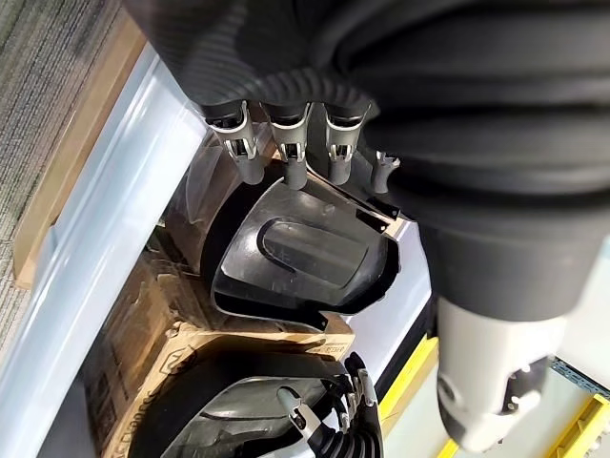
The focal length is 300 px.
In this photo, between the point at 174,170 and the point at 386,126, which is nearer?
the point at 386,126

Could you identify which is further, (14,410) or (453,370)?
(14,410)

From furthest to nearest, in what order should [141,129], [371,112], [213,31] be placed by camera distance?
1. [371,112]
2. [141,129]
3. [213,31]

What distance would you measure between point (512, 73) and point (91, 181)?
14.0 cm

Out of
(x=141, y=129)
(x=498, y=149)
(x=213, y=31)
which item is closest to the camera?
(x=498, y=149)

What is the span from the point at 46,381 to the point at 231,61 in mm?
154

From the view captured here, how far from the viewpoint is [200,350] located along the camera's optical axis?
0.26 metres

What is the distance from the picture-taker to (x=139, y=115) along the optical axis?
0.11m

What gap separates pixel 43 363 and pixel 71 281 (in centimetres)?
4.0

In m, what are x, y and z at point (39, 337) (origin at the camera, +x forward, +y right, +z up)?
(0.127, -0.116, -0.039)

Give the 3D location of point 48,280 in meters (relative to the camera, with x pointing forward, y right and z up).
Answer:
(0.125, -0.111, -0.014)

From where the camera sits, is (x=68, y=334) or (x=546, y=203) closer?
(x=546, y=203)

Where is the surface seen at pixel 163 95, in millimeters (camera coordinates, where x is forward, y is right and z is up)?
(111, -55, 56)

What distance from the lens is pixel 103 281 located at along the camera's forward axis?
0.12 metres

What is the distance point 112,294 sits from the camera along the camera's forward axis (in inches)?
5.10

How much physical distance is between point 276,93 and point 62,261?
113 mm

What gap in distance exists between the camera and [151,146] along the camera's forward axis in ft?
0.37

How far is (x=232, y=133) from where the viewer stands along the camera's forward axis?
12.4cm

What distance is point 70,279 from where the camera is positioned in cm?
12.2

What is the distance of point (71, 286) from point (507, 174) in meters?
0.15

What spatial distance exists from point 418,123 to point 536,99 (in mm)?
16

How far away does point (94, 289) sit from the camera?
12.4 centimetres

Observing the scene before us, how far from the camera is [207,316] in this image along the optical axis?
266mm
